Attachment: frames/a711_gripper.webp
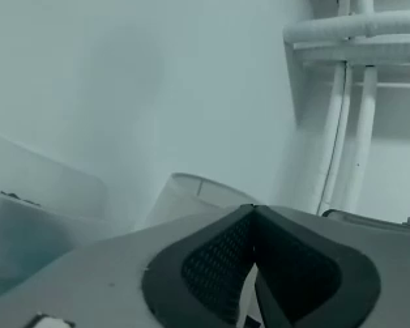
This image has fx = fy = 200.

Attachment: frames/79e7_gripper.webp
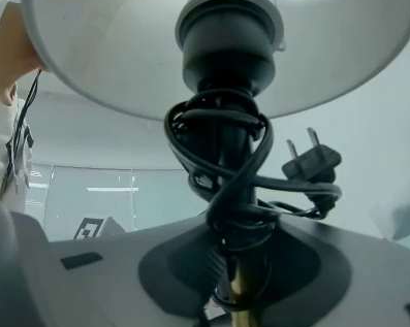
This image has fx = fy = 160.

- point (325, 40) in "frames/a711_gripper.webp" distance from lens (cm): 84.6
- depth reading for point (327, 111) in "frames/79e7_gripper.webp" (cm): 100.0
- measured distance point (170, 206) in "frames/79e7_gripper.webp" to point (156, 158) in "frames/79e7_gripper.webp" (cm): 74.1
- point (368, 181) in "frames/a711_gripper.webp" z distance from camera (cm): 96.3
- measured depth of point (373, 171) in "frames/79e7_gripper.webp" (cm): 70.2
